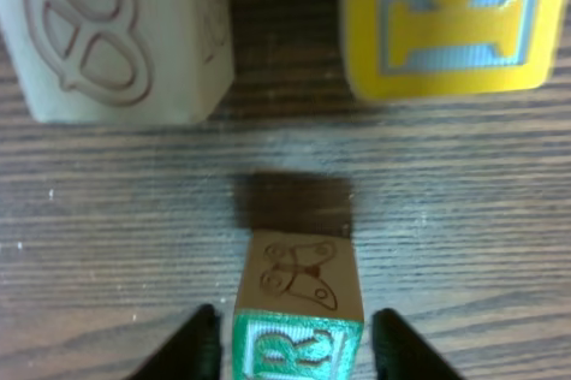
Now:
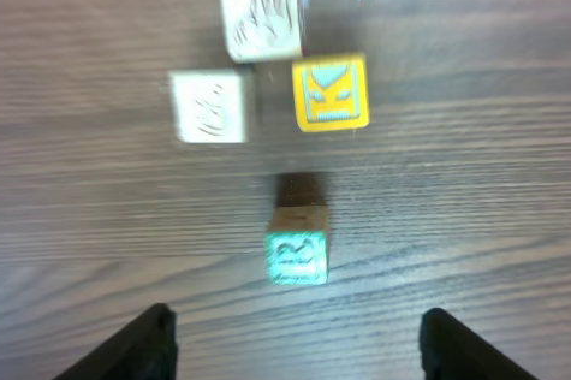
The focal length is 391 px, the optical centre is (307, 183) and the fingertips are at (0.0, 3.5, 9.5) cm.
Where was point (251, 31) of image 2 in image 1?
out of view
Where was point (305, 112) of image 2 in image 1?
[376, 48]
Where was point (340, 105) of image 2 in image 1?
[481, 23]
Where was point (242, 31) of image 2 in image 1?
out of view
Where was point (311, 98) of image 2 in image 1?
out of view
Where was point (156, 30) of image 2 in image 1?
out of view
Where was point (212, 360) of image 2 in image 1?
out of view
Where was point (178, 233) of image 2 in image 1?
[88, 273]
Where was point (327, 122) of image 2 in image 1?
[433, 74]
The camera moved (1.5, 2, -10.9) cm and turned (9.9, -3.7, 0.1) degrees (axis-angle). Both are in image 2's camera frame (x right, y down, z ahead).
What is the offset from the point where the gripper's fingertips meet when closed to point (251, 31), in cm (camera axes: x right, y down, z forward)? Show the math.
Match in image 1: out of view, so can't triangulate
Depth ≈ 15.9 cm
Right of the camera = (x − centre x) × depth / focal length = (251 − 307) × 15.9 / 391 = -2.3 cm
Down from the camera = (y − centre y) × depth / focal length = (31 − 183) × 15.9 / 391 = -6.2 cm
Offset = (right, down, depth) − fingertips = (-2.3, -6.2, 15.9) − (0.0, 3.5, 9.5) = (-2.3, -9.7, 6.4) cm
Is that point where the fingertips would close? no
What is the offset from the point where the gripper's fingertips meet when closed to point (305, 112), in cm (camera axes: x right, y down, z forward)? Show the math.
Match in image 1: (376, 48)
Lens distortion: small
With the camera's turn undone = (376, 48) rotated by (-9.9, 3.7, -0.1) degrees = (399, 119)
Parallax in x = 399 − 305 = 94 px
Pixels from centre = 399 − 307 = 92 px
Depth = (focal length × move right − pixels from centre × move ahead) / parallax = (391 × 1.5 − 92 × (-10.9)) / 94 = (586.5 − (-1002.8)) / 94 = 1589.3 / 94 = 16.9 cm
Right of the camera = (x − centre x) × depth / focal length = (305 − 307) × 16.9 / 391 = -0.1 cm
Down from the camera = (y − centre y) × depth / focal length = (112 − 183) × 16.9 / 391 = -3.1 cm
Offset = (right, down, depth) − fingertips = (-0.1, -3.1, 16.9) − (0.0, 3.5, 9.5) = (-0.1, -6.6, 7.4) cm
Is that point where the fingertips would close? no
